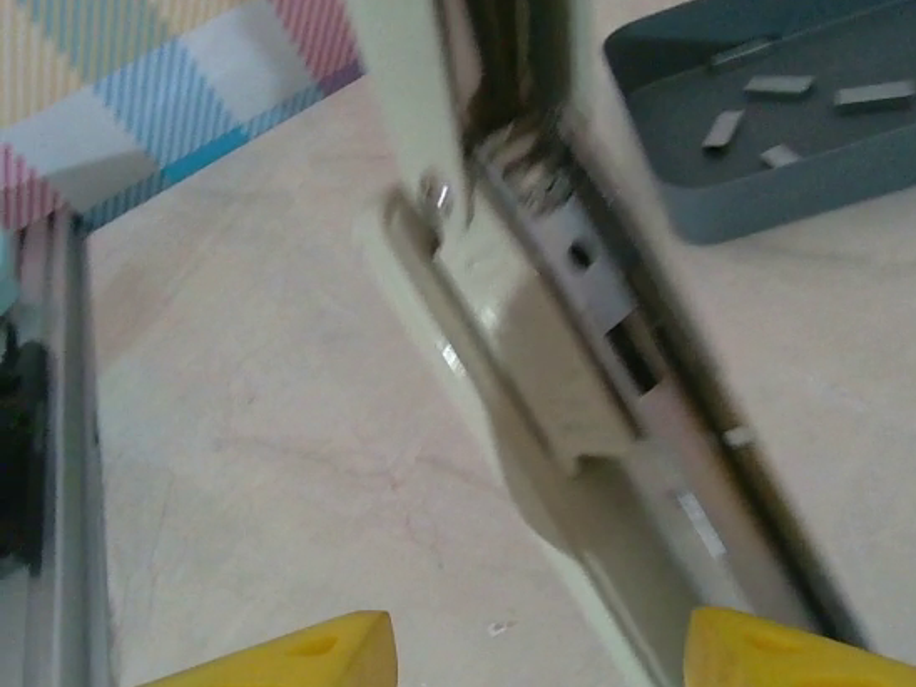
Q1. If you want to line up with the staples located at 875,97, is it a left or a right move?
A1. Right

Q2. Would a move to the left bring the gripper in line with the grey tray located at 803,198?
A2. No

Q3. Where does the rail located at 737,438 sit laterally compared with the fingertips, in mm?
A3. 30 millimetres right

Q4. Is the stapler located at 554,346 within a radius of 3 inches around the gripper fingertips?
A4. Yes

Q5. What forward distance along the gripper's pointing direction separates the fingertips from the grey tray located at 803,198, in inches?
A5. Approx. 10.1 inches

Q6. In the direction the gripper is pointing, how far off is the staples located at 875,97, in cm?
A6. Approx. 31.7 centimetres

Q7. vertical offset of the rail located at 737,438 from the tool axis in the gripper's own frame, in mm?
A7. 24 millimetres up

